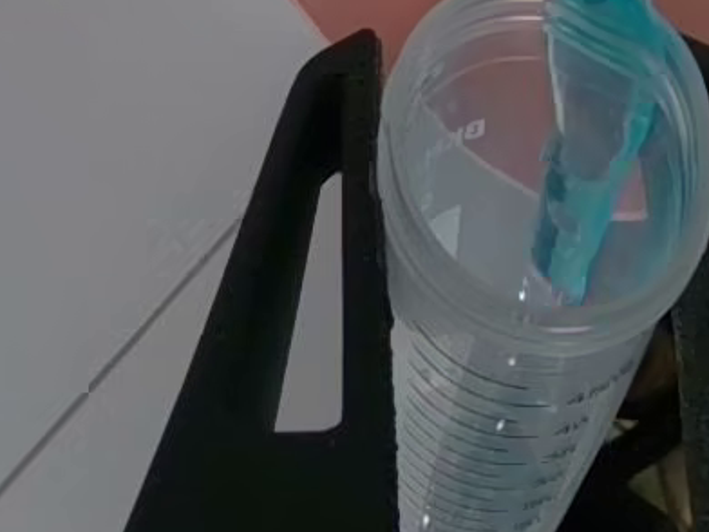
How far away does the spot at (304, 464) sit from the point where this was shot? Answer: Roughly 8.0 centimeters.
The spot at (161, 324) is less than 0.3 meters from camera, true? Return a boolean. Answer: false
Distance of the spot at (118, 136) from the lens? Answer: It's roughly 39.1 centimeters from the lens.
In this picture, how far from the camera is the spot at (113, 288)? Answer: The camera is 42.6 centimeters from the spot at (113, 288).
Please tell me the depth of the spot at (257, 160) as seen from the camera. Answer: About 46.1 centimeters from the camera.
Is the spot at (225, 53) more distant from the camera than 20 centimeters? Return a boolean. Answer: true
